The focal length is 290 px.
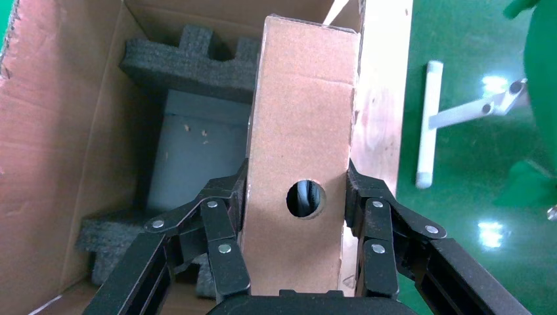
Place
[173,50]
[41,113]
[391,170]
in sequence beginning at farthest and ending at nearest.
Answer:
1. [391,170]
2. [173,50]
3. [41,113]

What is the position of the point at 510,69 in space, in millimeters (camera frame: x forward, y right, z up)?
(1320, 1069, 424)

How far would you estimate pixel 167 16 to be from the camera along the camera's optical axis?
37.7 centimetres

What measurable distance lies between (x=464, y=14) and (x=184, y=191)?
145.7 cm

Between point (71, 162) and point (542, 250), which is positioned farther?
point (542, 250)

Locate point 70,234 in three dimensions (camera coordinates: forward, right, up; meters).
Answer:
(0.348, -0.257, -0.091)

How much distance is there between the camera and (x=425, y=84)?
1.26 metres

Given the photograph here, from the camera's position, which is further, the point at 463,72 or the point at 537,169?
the point at 463,72

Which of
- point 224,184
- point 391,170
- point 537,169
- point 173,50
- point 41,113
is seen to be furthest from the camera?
point 391,170

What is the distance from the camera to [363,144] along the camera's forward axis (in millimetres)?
1164

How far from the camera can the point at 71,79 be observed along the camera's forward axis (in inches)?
11.95

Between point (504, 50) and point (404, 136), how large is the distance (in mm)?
646

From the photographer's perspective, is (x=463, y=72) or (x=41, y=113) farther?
(x=463, y=72)

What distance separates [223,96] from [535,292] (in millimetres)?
1723

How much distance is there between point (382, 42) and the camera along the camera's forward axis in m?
1.18

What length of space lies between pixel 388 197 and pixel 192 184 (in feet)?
1.34

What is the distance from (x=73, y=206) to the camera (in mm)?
346

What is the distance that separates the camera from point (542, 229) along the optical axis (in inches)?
53.08

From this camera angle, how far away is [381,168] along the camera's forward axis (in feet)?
3.85

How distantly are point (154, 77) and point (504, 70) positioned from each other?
1556 millimetres

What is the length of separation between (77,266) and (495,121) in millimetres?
1624

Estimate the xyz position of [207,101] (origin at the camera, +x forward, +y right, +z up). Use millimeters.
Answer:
(461, -118, 96)

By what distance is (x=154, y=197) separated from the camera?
475mm
